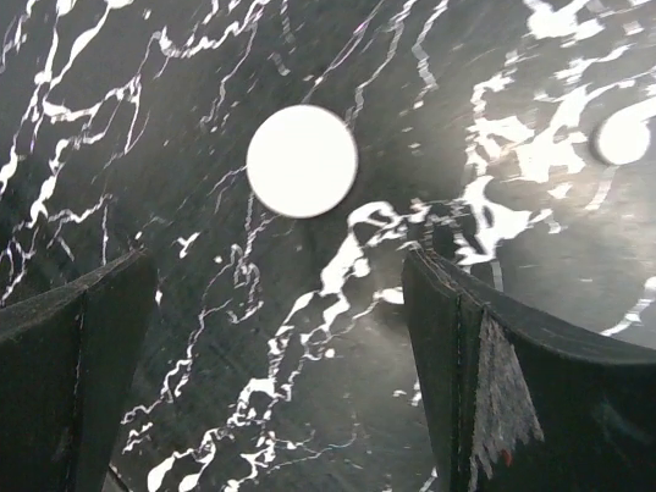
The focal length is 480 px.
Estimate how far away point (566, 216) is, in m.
0.190
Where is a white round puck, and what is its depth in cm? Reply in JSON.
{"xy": [302, 153], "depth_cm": 21.1}
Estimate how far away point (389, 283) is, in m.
0.215
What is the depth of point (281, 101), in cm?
23.1
